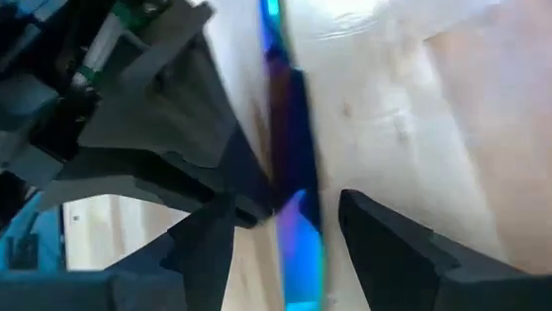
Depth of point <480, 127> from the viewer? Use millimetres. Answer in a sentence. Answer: The z-distance from the camera to point <480, 127> is 75 mm.
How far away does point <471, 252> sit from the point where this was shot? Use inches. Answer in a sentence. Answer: Point <471, 252> lies at roughly 2.6 in from the camera.
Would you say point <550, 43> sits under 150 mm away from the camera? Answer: Yes
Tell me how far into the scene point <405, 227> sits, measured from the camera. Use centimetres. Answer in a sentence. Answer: The depth of point <405, 227> is 7.7 cm.
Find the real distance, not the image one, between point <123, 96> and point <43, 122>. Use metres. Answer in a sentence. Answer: A straight line from point <123, 96> to point <43, 122> would be 0.025 m long.
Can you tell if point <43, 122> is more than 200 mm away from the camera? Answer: No
